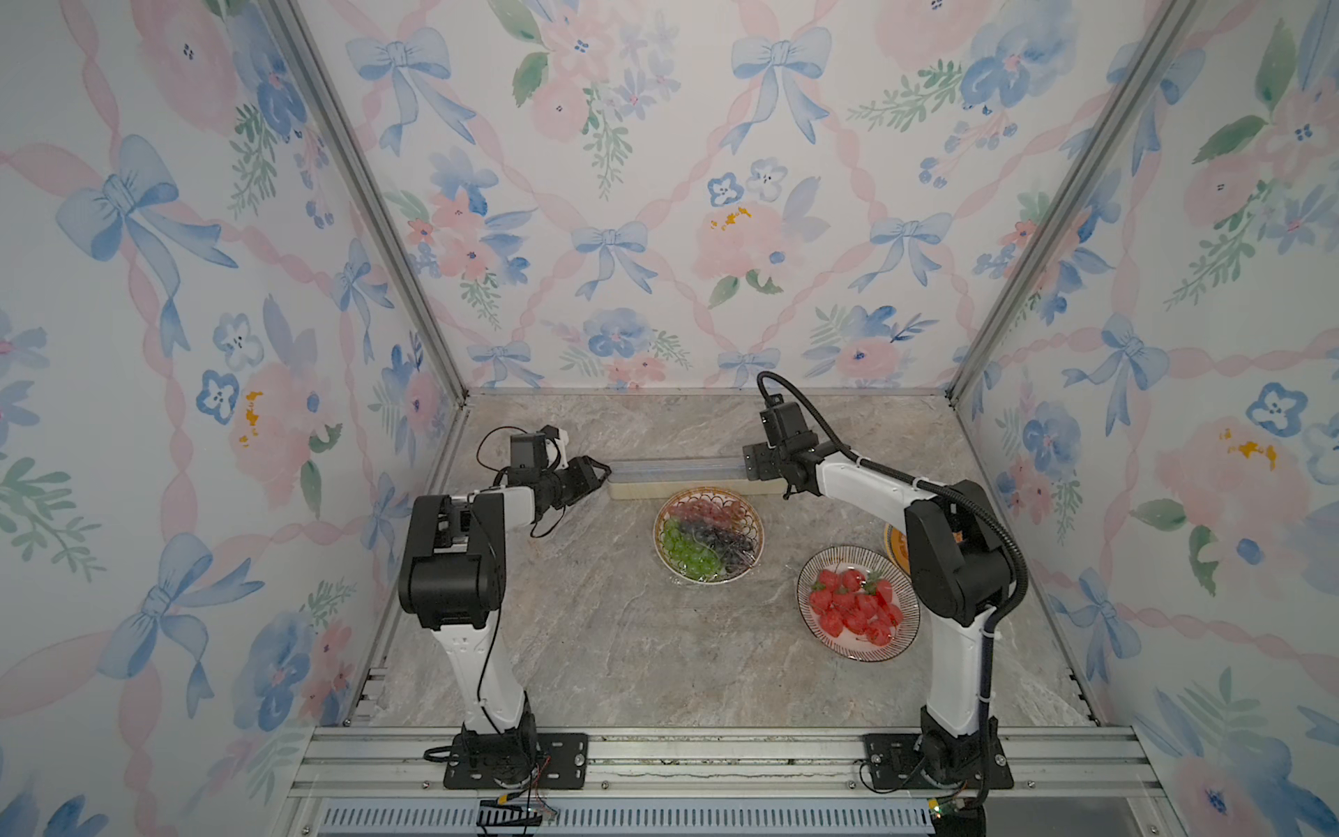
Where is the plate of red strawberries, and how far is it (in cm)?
(858, 603), 87.1 cm
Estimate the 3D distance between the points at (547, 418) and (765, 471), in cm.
52.7
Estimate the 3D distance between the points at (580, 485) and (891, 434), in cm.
69.7
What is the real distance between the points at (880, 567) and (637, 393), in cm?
65.9
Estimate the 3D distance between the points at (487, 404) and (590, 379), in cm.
24.6
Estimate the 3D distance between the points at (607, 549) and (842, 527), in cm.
45.5
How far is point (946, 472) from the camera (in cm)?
109.0
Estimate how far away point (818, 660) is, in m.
0.854
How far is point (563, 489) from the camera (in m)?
0.898
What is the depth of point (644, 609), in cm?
90.9
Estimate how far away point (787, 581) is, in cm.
94.1
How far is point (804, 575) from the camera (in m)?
0.910
